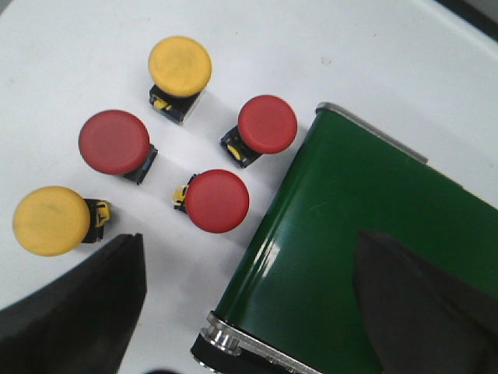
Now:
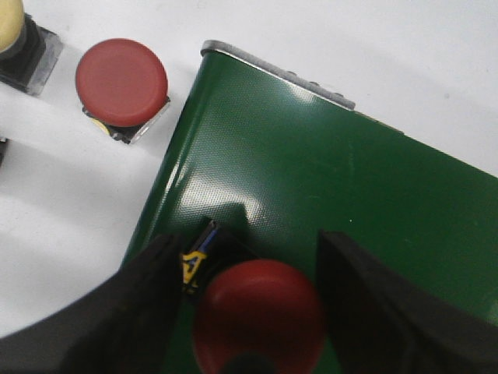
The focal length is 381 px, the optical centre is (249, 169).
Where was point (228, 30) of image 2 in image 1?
[322, 94]
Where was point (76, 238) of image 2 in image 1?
[192, 235]
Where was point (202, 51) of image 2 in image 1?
[317, 109]
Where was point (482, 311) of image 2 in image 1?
out of view
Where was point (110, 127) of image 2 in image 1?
[243, 152]
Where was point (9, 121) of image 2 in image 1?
[159, 141]
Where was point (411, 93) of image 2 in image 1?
[459, 160]
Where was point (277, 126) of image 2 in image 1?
[368, 169]
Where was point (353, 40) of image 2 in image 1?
[417, 113]
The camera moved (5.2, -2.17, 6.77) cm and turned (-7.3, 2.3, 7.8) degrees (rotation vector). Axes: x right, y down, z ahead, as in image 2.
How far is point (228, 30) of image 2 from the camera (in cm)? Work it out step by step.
In image 1: (322, 94)
Lens distortion: small
With the camera's turn undone = (322, 94) rotated by (7.3, -2.3, -7.8) degrees = (294, 34)
Shift in x = 294 − 228 = 66 px
Pixels from centre = 294 − 249 = 45 px
Depth = (focal length × move right − pixels from centre × move ahead) / shift = (381 × 5.2 − 45 × 6.77) / 66 = (1981.2 − 304.65) / 66 = 1676.55 / 66 = 25.4 cm
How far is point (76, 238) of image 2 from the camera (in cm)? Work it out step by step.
In image 1: (192, 235)
Lens distortion: small
With the camera's turn undone = (192, 235) rotated by (7.3, -2.3, -7.8) degrees = (183, 194)
Shift in x = 183 − 76 = 107 px
Pixels from centre = 183 − 249 = -66 px
Depth = (focal length × move right − pixels from centre × move ahead) / shift = (381 × 5.2 − (-66) × 6.77) / 107 = (1981.2 − (-446.82)) / 107 = 2428.02 / 107 = 22.7 cm
